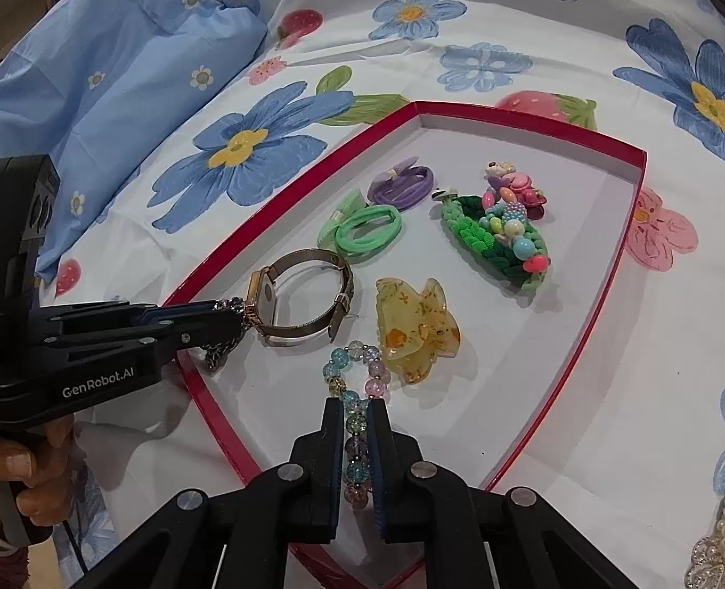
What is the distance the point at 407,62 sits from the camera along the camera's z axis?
0.344m

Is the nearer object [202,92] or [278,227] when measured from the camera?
[278,227]

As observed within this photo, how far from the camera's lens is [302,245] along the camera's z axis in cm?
22.2

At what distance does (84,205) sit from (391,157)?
0.516 metres

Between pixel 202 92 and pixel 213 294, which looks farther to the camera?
pixel 202 92

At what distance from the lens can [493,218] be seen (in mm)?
166

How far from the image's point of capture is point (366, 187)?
241mm

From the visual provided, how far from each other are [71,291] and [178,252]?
0.214 metres

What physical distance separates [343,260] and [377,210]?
0.143ft

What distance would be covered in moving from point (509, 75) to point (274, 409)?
38.8cm

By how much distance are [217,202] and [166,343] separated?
0.679ft

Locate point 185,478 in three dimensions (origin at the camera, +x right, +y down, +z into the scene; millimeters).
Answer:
(-79, 81, 114)

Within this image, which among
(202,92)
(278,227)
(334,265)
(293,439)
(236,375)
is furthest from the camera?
(202,92)

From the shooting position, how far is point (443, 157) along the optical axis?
24.1cm

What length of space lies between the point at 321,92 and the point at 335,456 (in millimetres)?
422

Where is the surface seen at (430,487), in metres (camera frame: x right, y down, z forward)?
(0.016, 0.045, 0.066)

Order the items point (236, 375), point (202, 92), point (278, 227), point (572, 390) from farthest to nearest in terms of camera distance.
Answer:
1. point (202, 92)
2. point (278, 227)
3. point (236, 375)
4. point (572, 390)

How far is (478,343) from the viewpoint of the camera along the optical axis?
141mm

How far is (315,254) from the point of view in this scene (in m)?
0.202

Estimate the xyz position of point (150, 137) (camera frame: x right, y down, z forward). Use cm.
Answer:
(-37.0, -29.1, 44.8)

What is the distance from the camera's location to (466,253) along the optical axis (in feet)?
0.579

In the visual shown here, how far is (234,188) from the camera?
299mm

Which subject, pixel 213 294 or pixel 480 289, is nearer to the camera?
pixel 480 289
